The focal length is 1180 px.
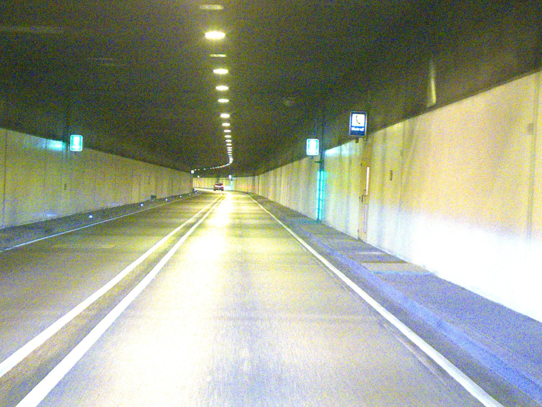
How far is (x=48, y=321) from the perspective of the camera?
1279 centimetres

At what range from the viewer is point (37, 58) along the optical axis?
3263 centimetres

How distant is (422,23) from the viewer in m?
22.0

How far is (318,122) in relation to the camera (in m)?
52.9

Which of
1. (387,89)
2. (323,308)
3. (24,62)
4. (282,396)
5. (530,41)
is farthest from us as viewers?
(24,62)

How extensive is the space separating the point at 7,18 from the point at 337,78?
1576cm

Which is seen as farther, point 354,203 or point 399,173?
point 354,203

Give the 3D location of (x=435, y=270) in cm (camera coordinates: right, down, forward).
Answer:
(268, 108, 1916)

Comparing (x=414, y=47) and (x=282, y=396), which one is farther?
(x=414, y=47)

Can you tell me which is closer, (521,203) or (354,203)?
(521,203)

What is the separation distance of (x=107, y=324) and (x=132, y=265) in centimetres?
912

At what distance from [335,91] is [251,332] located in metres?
31.8

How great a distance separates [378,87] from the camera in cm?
2930

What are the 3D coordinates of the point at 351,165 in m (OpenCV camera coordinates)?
(2.47, -1.17, 36.10)

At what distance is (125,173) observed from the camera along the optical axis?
202 feet

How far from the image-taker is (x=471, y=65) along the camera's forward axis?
56.1 ft

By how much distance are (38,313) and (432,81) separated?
9.49 m

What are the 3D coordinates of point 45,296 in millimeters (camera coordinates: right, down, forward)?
(-2998, 1228, 15601)

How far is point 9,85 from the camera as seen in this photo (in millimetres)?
30826

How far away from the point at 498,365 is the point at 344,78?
2893 centimetres

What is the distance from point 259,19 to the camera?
22863 mm

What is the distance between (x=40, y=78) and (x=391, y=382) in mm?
27857

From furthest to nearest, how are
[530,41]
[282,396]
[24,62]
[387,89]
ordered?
1. [24,62]
2. [387,89]
3. [530,41]
4. [282,396]
